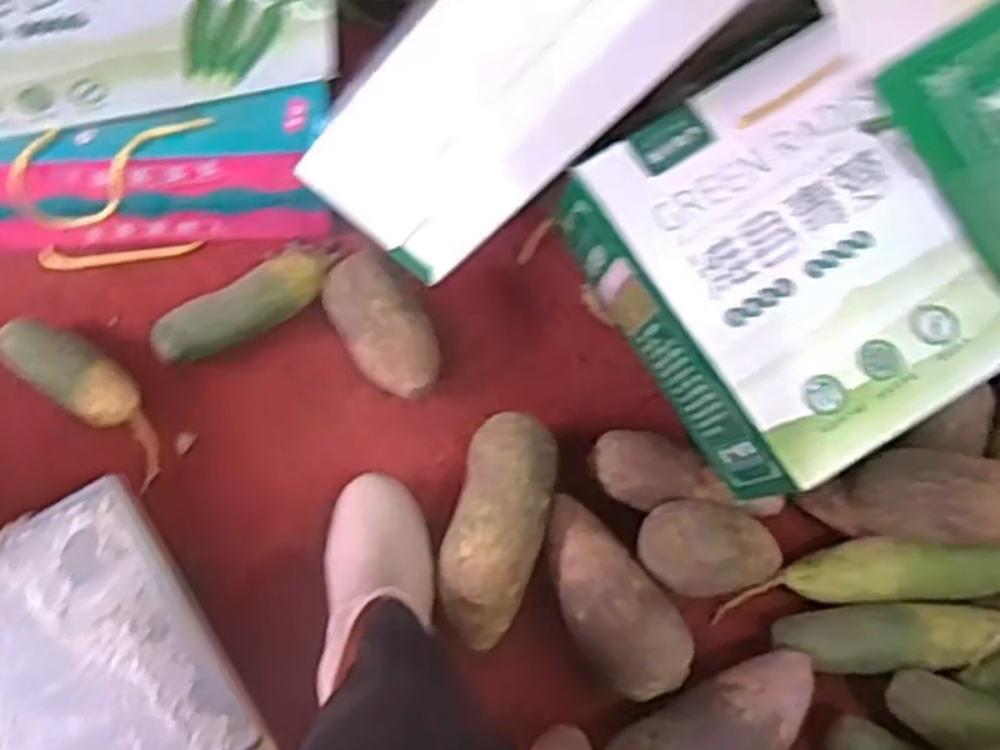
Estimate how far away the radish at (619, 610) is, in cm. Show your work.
Edge pixels: (551, 509), (684, 681)
True span ≈ 17.3 cm
Span in the image = √((684 - 551)² + (681 - 509)²) = 217 px
Focal length ≈ 940 px
Distance from the camera = focal length · true span / span in the image = 940 · 17.3 / 217 = 74.9 cm
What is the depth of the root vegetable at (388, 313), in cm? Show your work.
Edge pixels: (347, 256), (424, 394)
True span ≈ 14.0 cm
Span in the image = √((424 - 347)² + (394 - 256)²) = 158 px
Distance from the camera = focal length · true span / span in the image = 940 · 14.0 / 158 = 83.3 cm
